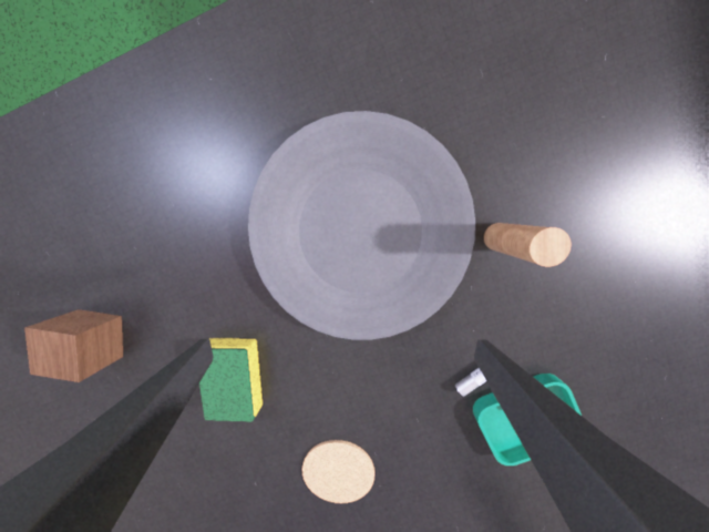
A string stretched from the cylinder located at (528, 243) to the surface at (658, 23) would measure 9.5in.
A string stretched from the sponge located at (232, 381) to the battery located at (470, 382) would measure 10.5in.
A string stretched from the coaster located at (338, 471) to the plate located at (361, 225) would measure 12.4in.
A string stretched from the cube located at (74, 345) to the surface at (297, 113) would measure 12.9in.
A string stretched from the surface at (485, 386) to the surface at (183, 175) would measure 16.2in.
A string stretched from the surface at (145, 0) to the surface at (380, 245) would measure 53.4in.
